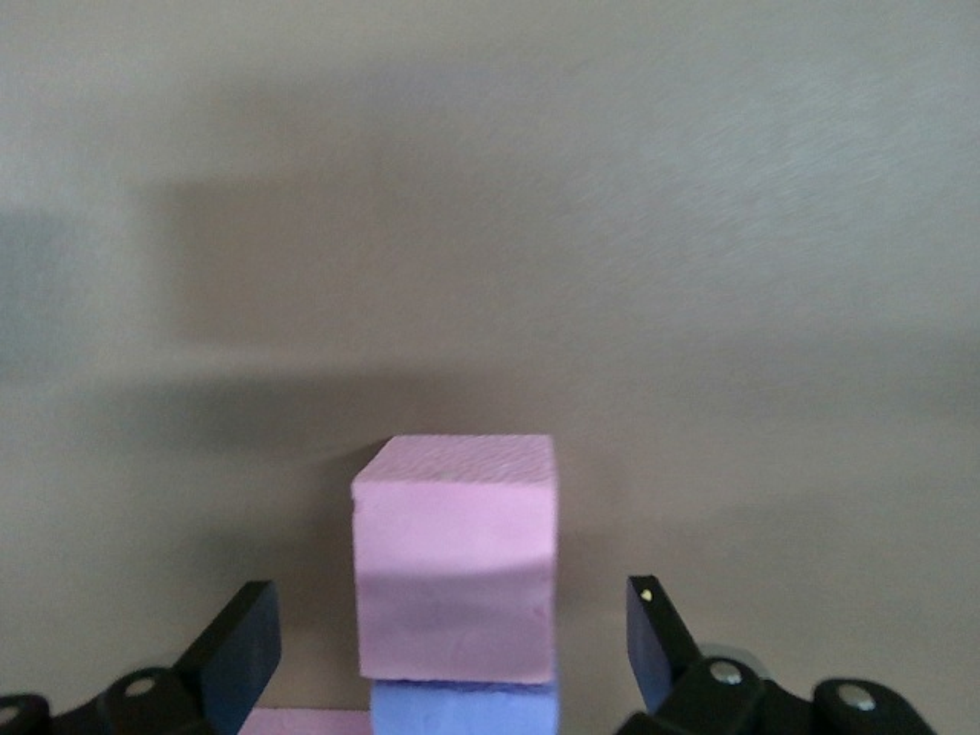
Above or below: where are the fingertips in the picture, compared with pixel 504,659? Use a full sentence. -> The fingertips appear above pixel 504,659 in the picture.
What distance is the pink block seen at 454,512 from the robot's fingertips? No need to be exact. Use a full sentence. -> The gap between the jaw tips and the pink block seen at 454,512 is about 2 centimeters.
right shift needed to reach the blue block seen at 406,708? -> No
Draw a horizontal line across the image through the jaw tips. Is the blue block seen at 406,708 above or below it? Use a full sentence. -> In the image, the blue block seen at 406,708 is below the jaw tips.
